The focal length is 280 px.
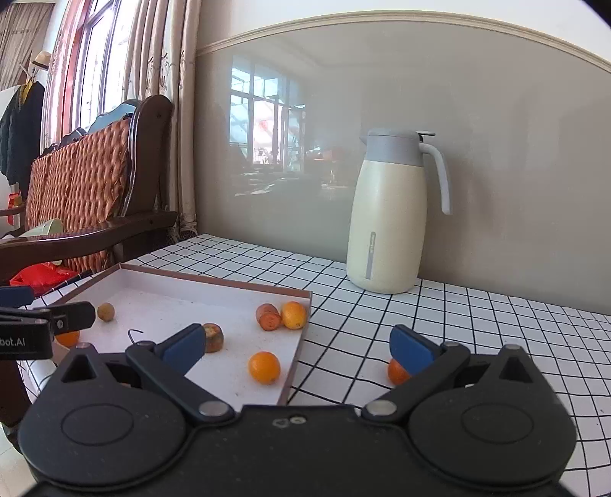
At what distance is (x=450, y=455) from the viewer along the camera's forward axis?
3.8 cm

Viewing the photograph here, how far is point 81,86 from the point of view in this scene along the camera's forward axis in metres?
1.30

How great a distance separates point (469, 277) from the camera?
1.677ft

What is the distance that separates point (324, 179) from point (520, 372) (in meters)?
0.58

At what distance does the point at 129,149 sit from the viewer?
62.7 cm

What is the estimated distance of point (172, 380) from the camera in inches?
2.57

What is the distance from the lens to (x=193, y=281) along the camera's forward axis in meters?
0.40

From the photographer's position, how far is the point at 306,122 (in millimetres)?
586

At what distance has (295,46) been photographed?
0.53 meters

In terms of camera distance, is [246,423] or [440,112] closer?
[246,423]

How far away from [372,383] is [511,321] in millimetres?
294

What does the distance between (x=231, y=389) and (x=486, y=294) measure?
1.583 feet

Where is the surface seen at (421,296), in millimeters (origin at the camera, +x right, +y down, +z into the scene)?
(216, 63, 464)

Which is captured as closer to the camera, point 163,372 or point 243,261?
point 163,372

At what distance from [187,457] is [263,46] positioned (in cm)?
78.3

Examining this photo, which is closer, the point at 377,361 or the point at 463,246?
the point at 377,361

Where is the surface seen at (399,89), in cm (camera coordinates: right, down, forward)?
(20.4, -34.3, 47.4)
